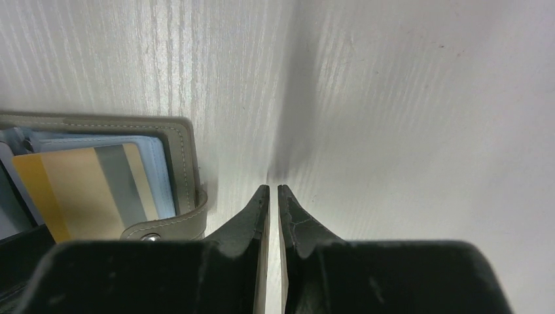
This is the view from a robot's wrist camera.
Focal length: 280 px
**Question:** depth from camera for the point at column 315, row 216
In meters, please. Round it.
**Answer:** 0.17 m

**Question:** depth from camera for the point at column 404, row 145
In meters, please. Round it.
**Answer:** 0.14 m

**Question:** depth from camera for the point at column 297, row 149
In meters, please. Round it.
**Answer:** 0.15 m

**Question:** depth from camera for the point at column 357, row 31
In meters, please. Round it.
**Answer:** 0.12 m

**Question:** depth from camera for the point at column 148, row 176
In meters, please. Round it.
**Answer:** 0.14 m

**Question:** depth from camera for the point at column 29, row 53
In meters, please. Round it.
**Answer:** 0.12 m

